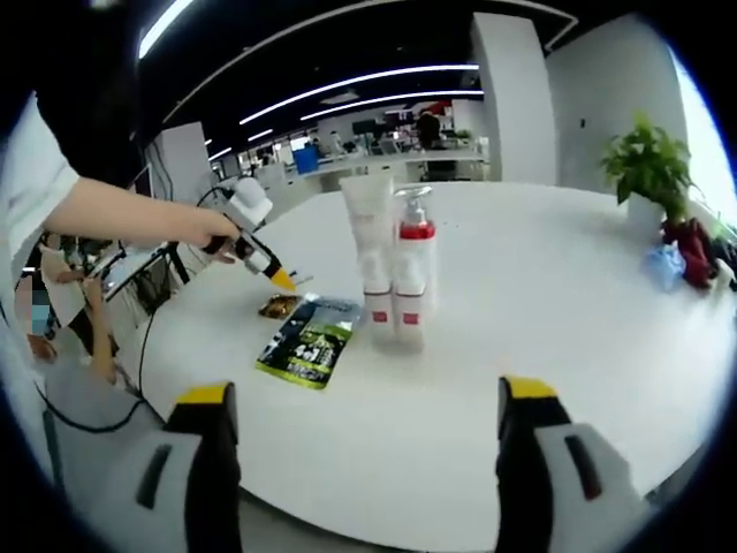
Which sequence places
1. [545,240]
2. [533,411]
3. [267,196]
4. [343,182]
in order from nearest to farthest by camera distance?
[533,411], [343,182], [545,240], [267,196]

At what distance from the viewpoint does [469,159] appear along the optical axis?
204.0 cm

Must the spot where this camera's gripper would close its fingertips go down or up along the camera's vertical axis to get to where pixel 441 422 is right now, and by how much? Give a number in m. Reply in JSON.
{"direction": "down", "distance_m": 0.079}

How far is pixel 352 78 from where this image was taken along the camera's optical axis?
353.9 centimetres

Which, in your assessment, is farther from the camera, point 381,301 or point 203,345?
point 203,345

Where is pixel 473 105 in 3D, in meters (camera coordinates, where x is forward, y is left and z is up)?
(4.139, -2.474, 3.905)

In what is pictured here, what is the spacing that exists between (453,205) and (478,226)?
0.627 ft

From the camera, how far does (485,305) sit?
0.997ft

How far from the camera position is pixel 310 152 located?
105.36 inches

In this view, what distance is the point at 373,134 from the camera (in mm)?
4502

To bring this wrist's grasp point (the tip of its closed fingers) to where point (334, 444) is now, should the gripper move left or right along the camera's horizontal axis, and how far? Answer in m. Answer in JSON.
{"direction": "left", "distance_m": 0.041}

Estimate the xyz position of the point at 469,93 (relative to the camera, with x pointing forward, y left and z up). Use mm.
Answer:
(4043, -2381, 4193)

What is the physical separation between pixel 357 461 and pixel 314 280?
0.332m

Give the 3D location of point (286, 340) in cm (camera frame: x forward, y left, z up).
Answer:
(31.3, 11.1, -9.0)

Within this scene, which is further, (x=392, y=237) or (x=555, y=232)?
(x=555, y=232)

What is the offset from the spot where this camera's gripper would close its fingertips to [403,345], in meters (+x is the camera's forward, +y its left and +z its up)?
(0.133, -0.030, -0.023)

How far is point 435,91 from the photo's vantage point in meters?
4.194

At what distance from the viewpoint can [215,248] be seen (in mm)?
341

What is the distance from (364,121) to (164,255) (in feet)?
17.391

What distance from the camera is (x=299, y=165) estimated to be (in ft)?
8.930

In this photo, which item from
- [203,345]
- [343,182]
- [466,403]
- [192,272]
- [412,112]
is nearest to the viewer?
[466,403]

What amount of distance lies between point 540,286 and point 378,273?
275 millimetres

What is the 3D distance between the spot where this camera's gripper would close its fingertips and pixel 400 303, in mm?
111

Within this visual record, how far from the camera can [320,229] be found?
2.280 feet

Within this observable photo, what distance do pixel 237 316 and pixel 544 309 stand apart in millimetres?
492

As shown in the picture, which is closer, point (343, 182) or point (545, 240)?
point (343, 182)

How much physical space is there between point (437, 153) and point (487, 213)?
227.2 cm
